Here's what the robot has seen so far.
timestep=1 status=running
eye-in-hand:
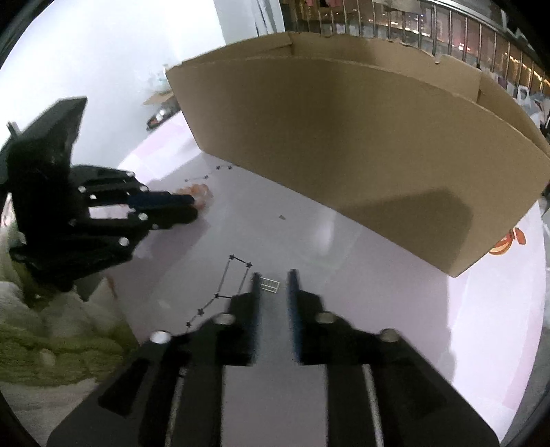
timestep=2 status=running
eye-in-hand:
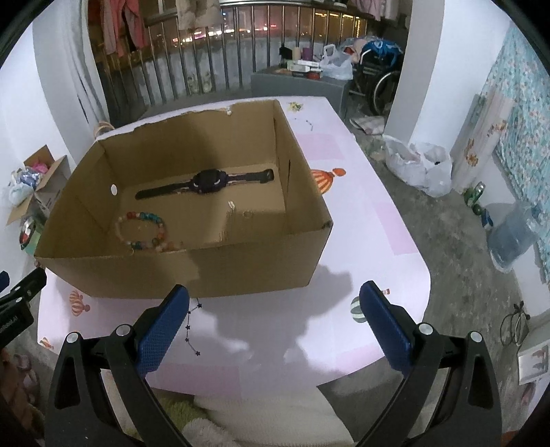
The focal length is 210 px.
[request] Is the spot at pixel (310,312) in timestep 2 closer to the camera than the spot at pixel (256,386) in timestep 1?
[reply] No
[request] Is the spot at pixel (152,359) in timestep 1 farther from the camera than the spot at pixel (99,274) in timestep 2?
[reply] No
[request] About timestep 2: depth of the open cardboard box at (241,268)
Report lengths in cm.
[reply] 15.6 centimetres
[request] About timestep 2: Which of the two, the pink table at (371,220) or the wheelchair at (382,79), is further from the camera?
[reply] The wheelchair
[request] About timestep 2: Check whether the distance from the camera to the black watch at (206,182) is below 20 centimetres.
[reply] No
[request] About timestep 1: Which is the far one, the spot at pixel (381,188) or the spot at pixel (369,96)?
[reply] The spot at pixel (381,188)
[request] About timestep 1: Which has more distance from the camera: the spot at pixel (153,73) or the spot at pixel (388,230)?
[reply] The spot at pixel (153,73)
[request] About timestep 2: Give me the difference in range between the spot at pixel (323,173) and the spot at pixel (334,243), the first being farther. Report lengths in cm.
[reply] 7.5 centimetres
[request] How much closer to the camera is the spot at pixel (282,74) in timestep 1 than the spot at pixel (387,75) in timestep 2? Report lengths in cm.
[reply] 98.4 centimetres
